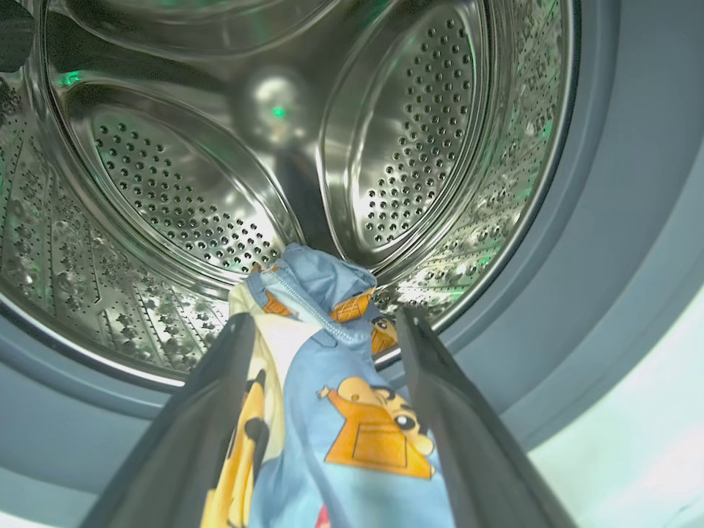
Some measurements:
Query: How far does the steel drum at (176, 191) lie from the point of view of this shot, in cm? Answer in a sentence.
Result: Measured from the camera, the steel drum at (176, 191) is 46.3 centimeters away.
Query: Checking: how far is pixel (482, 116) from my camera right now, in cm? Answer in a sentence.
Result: Pixel (482, 116) sits 45.1 centimeters from the camera.
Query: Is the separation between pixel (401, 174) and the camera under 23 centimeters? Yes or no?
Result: no
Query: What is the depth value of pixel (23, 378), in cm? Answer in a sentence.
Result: Along the camera's viewing axis, pixel (23, 378) is 16.9 centimeters out.
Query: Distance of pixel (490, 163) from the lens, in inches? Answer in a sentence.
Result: The distance between the lens and pixel (490, 163) is 17.5 inches.
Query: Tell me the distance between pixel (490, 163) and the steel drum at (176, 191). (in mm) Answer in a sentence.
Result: The steel drum at (176, 191) lies at a distance from pixel (490, 163) of about 402 millimeters.
